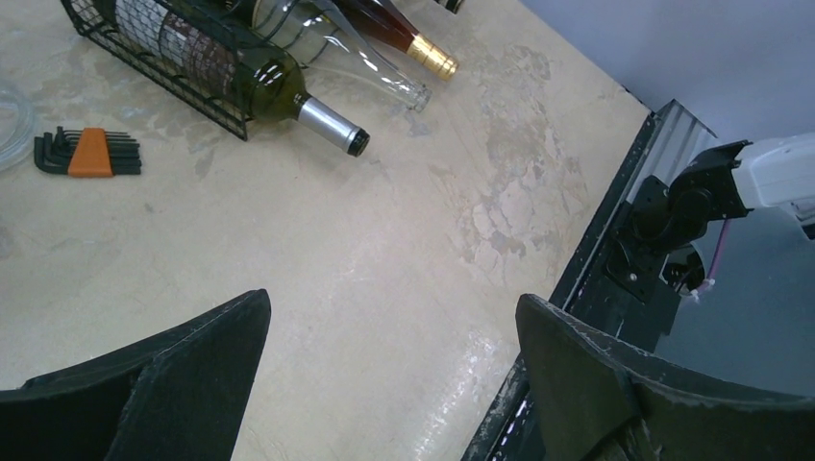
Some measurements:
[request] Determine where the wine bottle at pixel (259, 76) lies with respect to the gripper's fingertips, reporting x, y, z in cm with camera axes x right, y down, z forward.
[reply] (-13.7, -17.1, 23.8)
